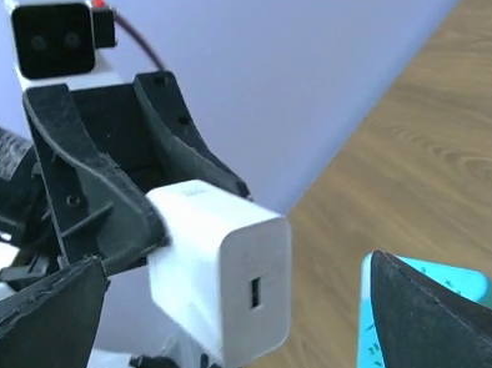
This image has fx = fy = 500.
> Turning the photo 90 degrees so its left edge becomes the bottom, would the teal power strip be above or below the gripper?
above
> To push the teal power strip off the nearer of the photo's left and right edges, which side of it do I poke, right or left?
left
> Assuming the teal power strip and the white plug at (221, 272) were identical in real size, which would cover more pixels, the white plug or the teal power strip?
the white plug
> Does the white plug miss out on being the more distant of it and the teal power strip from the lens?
yes
